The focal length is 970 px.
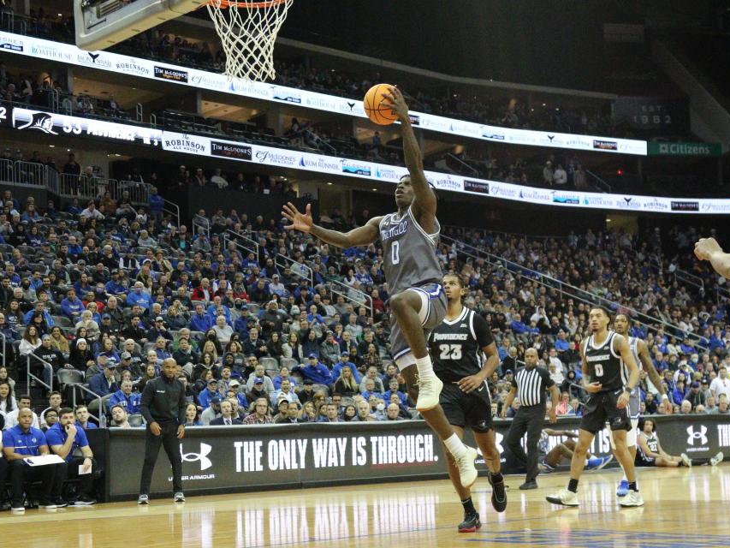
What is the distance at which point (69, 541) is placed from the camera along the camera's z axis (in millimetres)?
8818

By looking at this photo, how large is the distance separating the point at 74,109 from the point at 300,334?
12.5 metres

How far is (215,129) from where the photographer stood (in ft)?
112

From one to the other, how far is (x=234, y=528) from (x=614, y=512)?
4179 millimetres

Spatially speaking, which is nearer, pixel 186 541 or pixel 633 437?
pixel 186 541

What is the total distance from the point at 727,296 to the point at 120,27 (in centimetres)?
3775

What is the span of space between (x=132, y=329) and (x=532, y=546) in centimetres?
1374

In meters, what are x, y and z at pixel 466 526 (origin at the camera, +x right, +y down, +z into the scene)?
(0.92, 2.27, 8.73)

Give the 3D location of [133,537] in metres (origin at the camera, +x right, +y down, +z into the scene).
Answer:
(-2.16, 2.45, 9.07)

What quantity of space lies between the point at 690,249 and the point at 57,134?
3043cm

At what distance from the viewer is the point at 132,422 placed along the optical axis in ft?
54.8

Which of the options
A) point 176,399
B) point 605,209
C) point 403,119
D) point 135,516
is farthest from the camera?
point 605,209

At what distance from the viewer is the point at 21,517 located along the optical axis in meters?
12.6

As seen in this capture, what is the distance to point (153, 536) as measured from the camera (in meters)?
9.10

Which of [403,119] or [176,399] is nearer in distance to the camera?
[403,119]

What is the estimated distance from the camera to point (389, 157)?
40.0 metres

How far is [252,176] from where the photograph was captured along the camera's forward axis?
125 feet

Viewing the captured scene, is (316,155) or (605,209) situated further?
(605,209)

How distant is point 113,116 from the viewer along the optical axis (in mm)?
31243

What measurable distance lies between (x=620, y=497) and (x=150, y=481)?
6957 mm

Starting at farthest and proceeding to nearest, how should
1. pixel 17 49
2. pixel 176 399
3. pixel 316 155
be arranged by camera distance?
1. pixel 316 155
2. pixel 17 49
3. pixel 176 399

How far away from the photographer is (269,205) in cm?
3502

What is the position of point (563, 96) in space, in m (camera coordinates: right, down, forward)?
(10.20, -9.12, 49.86)
